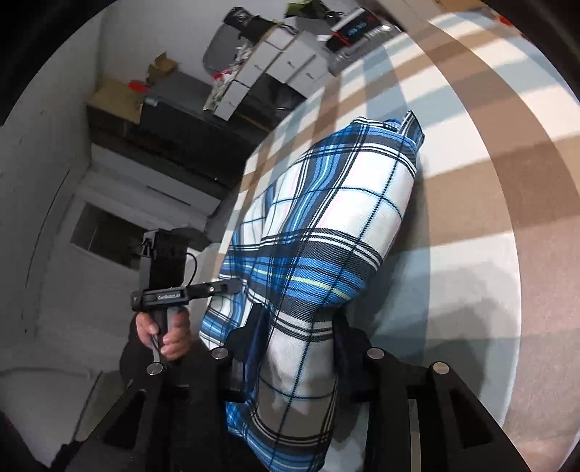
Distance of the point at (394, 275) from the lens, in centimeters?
15.5 cm
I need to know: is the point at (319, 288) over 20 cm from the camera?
No
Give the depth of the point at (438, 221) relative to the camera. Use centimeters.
13.7 cm
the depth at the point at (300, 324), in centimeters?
10.5 cm
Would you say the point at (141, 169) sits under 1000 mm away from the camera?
No
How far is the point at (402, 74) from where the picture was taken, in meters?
0.217 m
